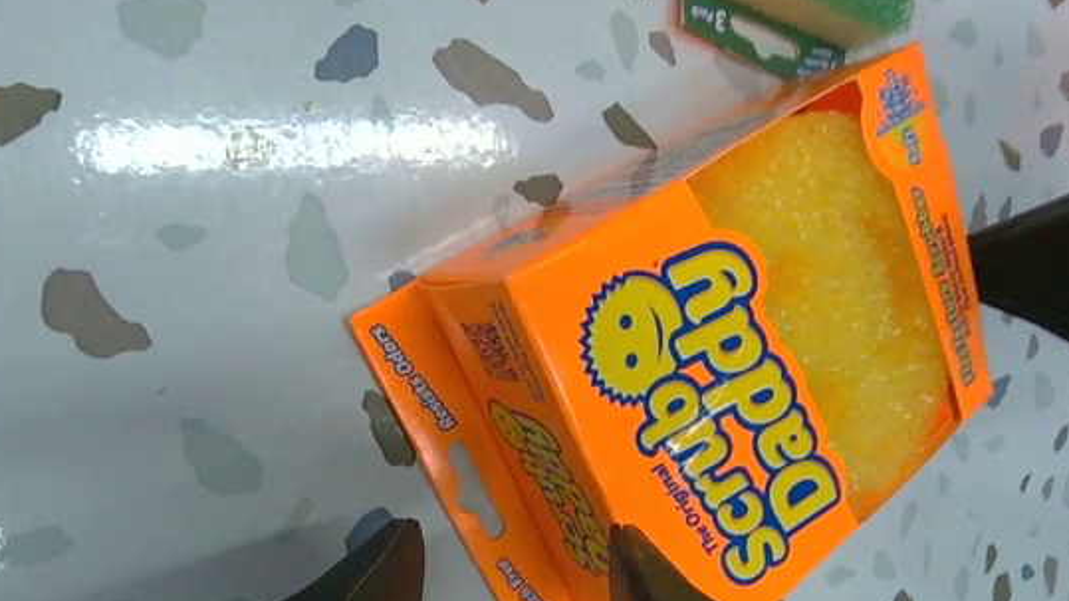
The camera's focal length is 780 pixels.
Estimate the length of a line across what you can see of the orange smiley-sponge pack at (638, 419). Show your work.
Physical size ≈ 15.1 cm
Edges: (450, 517), (967, 251)
Apparent size = sqrt((967 - 450)^2 + (517 - 251)^2) = 581 px
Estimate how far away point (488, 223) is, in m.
0.179
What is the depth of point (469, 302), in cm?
15.2
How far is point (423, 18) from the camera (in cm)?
16.4
